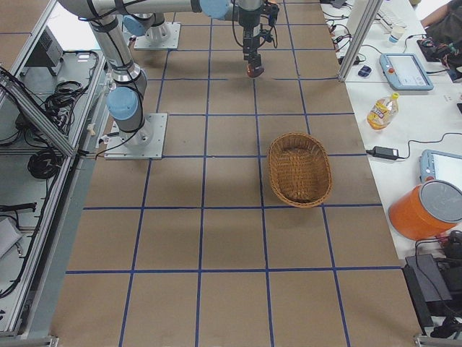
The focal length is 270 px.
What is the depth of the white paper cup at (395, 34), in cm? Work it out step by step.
Edges: (391, 42), (399, 26)
Actual size ≈ 10.7 cm
Size in the image = √((399 - 391)² + (42 - 26)²) = 18 px
Distance = focal length · actual size / size in the image = 270 · 10.7 / 18 = 160.5 cm
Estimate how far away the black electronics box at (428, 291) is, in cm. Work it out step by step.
Edges: (409, 296), (448, 286)
Actual size ≈ 13.4 cm
Size in the image = √((448 - 409)² + (296 - 286)²) = 40 px
Distance = focal length · actual size / size in the image = 270 · 13.4 / 40 = 90.5 cm
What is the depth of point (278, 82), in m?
1.410
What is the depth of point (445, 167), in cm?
119.9
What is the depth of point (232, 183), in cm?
111.8
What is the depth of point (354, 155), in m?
1.177
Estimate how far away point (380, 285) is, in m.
0.918
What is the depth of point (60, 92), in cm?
227.7
